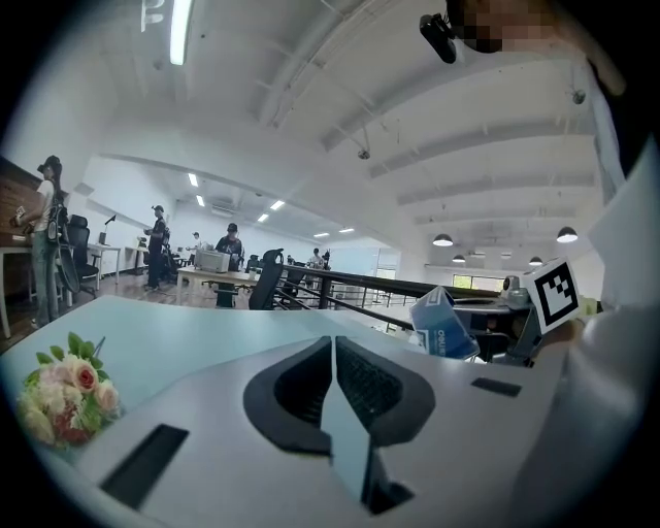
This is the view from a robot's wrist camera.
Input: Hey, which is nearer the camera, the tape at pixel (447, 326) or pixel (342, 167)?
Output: the tape at pixel (447, 326)
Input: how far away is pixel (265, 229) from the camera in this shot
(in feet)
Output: 18.1 feet
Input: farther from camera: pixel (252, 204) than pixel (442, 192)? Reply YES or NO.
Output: YES
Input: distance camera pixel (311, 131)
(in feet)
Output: 8.1 feet
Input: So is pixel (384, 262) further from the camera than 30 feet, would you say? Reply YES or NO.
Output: NO
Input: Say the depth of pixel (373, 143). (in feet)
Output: 8.8 feet
